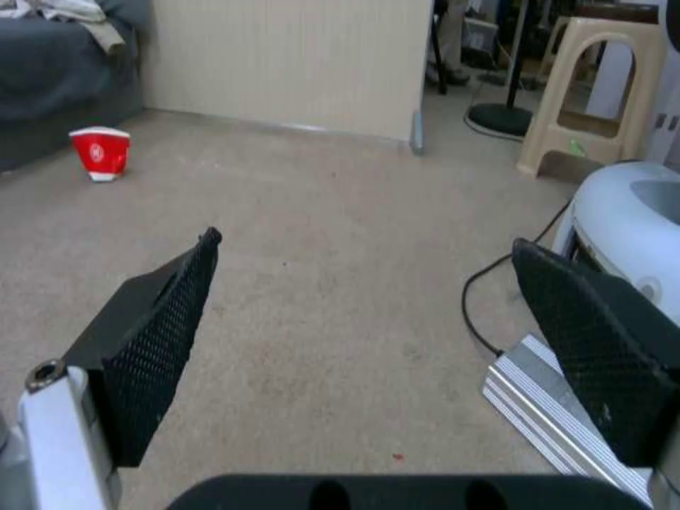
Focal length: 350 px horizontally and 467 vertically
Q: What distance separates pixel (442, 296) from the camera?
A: Somewhere near 71.0cm.
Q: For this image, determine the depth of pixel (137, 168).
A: Roughly 105.6cm from the viewpoint.
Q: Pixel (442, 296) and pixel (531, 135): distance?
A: That's roughly 83.2cm.
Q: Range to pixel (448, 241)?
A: Its depth is about 87.5cm.
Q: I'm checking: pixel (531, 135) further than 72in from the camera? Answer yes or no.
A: no
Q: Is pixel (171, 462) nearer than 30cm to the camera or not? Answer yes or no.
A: no
